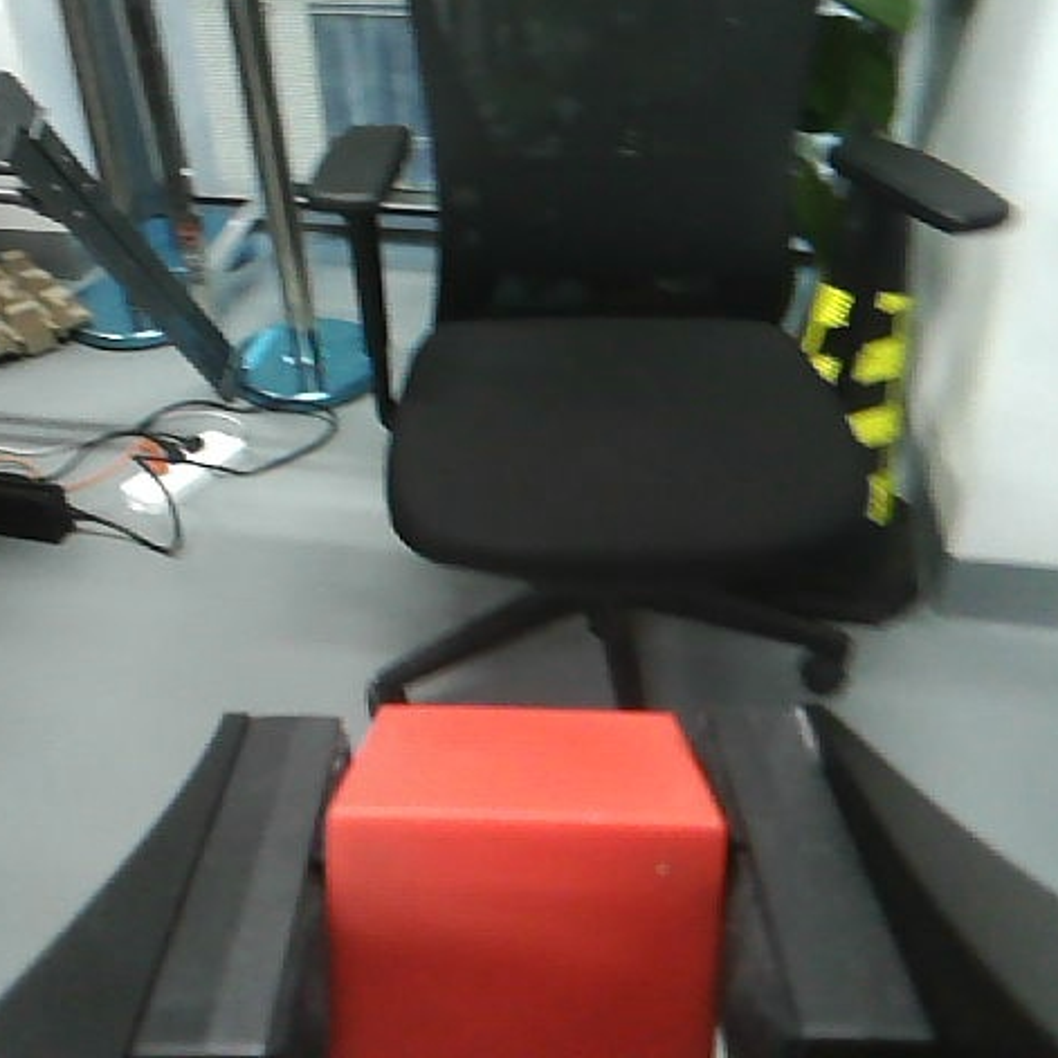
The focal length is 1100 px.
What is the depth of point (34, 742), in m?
1.400
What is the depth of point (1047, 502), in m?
1.447
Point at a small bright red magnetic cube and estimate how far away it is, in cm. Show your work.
Position in the image: (526, 856)
Opposite edges: (329, 881), (724, 881)
Apparent size = 724 − 329 = 395 px
Actual size ≈ 3.2 cm
Distance = focal length × actual size / apparent size = 1100 × 3.2 / 395 = 8.9 cm
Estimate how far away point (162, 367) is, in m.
2.220
